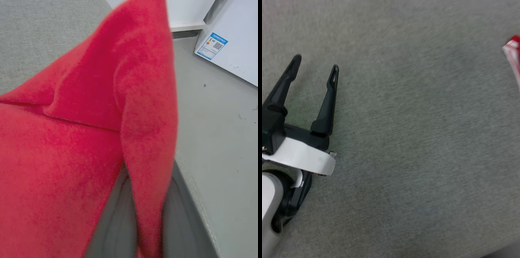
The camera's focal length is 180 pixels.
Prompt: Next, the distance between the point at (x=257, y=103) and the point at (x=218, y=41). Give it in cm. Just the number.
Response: 34.5

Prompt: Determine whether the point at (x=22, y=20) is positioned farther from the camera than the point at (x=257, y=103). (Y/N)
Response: N

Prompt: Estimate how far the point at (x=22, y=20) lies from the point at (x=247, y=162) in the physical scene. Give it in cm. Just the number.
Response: 75.3

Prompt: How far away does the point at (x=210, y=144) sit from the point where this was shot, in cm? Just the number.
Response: 61.6

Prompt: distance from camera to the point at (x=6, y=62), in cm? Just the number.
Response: 18.0

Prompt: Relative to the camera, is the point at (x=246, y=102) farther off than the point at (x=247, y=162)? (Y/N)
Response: Y

